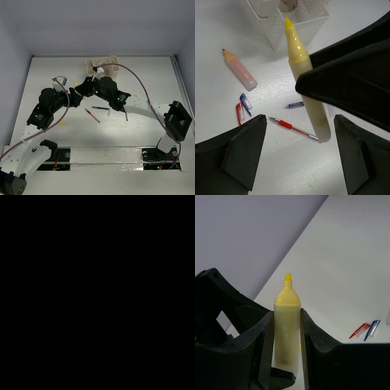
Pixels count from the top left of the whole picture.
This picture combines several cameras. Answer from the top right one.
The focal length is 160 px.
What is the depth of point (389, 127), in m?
0.10
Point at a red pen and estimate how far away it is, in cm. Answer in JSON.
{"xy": [292, 127], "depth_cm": 35.3}
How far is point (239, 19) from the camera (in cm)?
37.7
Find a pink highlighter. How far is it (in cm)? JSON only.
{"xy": [239, 71], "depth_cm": 33.1}
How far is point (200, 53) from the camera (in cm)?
32.0
